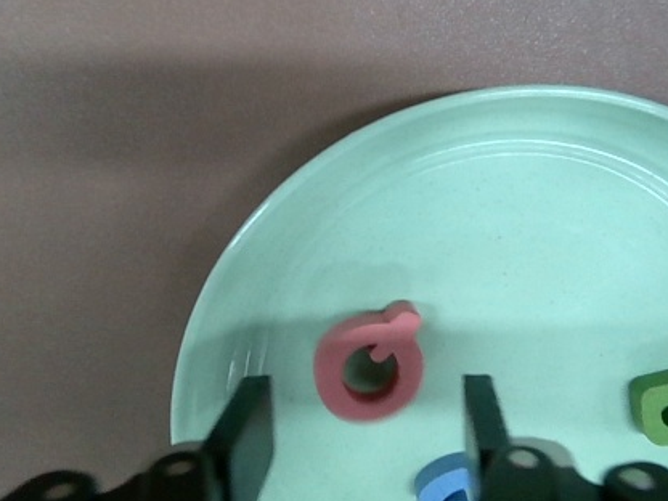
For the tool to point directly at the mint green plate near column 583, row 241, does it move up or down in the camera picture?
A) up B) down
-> A) up
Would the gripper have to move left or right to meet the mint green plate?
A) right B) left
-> A) right
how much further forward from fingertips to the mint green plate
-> 0.029 m.
